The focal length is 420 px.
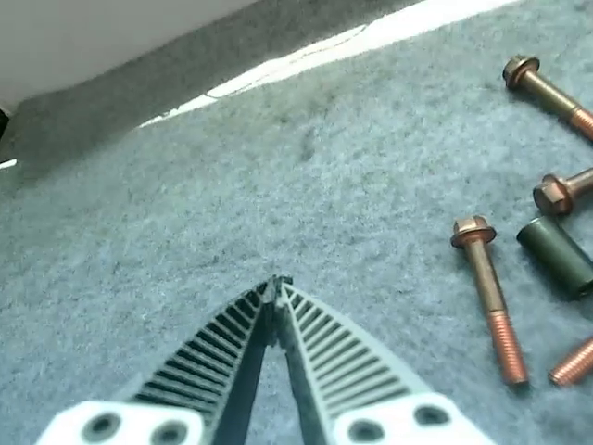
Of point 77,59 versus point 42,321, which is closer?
point 42,321

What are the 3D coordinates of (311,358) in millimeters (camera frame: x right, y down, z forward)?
(3, 31, 96)

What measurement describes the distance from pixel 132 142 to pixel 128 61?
146 mm

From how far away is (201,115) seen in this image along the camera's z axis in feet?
1.198

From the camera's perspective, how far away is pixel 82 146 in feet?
1.392

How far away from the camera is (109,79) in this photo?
476mm

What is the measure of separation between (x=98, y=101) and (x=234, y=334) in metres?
0.437

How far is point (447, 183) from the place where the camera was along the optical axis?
233mm

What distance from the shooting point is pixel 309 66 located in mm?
337

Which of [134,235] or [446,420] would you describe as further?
[134,235]

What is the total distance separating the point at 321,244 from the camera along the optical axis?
248 mm

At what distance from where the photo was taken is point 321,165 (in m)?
0.277

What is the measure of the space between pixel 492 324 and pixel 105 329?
24.1 centimetres

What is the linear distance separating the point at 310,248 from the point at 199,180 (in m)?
0.121

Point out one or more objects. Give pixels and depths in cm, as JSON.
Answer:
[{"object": "sleeve", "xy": [556, 255], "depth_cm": 17.9}, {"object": "bolt", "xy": [490, 311], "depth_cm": 18.4}]

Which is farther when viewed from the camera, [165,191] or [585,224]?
[165,191]

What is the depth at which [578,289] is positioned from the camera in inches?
6.77

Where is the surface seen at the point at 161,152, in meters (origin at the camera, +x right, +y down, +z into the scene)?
(-0.117, -0.060, 0.363)
